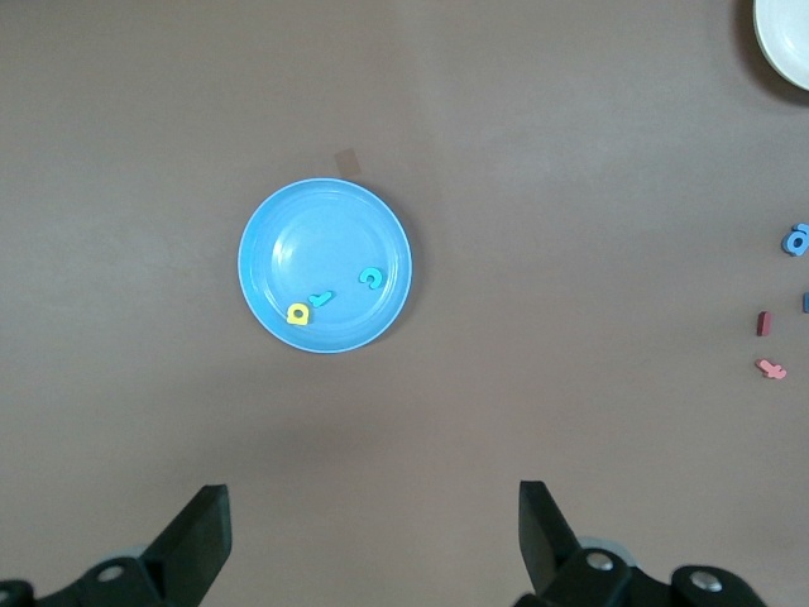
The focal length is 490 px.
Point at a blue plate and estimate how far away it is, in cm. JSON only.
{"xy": [321, 237], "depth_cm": 56.6}
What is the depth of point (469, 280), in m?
0.571
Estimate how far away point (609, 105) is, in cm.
53.9
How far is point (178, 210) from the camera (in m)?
0.573
